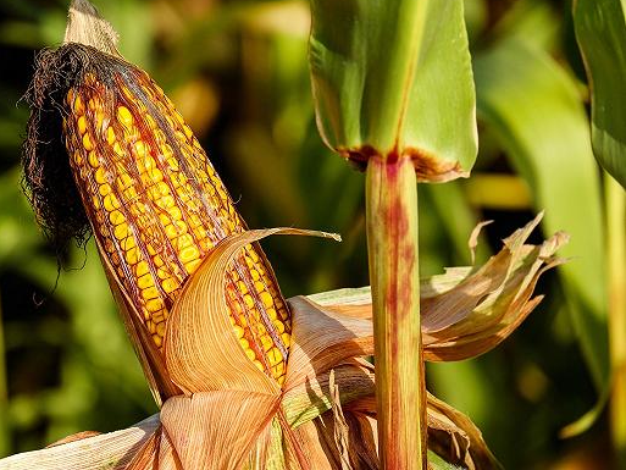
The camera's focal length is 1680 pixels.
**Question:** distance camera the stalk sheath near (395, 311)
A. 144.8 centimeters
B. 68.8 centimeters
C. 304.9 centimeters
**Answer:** B.

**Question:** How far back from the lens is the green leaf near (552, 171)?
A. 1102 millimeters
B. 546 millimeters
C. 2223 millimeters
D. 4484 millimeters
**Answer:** A.

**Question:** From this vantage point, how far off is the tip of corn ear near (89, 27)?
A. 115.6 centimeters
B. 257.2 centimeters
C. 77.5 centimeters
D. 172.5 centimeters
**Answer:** C.

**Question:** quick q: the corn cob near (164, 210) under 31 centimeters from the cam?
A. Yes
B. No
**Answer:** B.

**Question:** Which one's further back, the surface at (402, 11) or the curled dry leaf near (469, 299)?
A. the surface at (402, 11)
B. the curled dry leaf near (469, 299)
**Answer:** B.

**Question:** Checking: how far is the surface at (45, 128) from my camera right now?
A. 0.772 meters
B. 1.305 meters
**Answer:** A.

